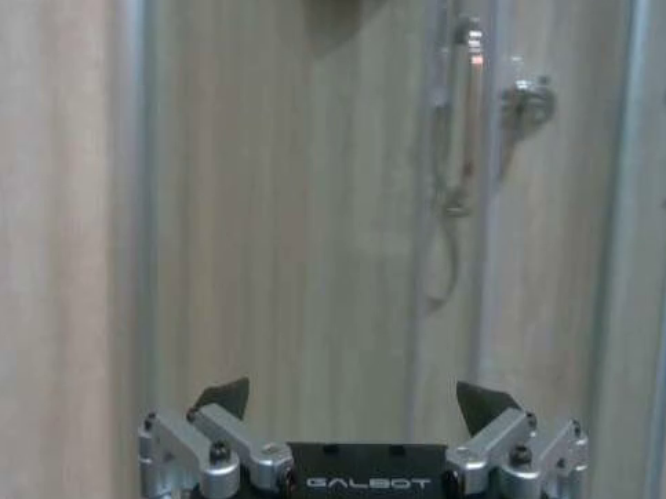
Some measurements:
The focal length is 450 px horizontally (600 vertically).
From the camera, how far is pixel (652, 152)?
779 millimeters

From the camera, how far is pixel (59, 327)?
514 millimeters

From the camera, how far is pixel (392, 11)?
450 millimeters

